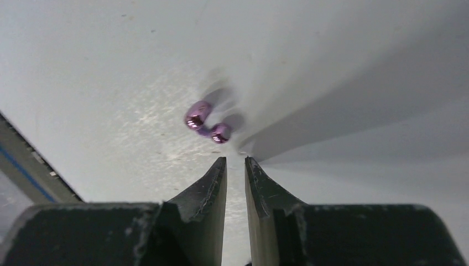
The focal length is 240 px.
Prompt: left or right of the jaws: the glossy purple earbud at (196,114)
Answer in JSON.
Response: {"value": "left"}

